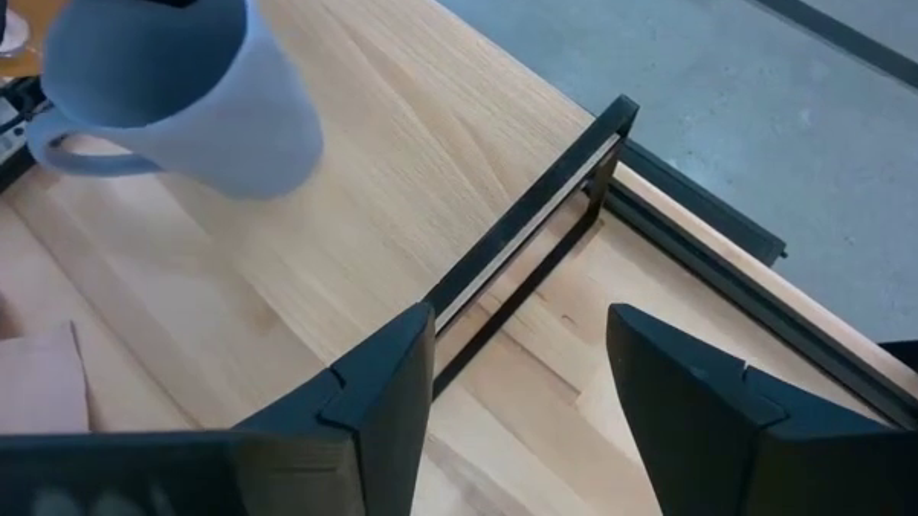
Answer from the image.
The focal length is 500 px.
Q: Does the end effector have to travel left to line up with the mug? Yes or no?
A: Yes.
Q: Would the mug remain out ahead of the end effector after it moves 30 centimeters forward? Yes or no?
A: No.
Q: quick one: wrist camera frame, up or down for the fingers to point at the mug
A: Up.
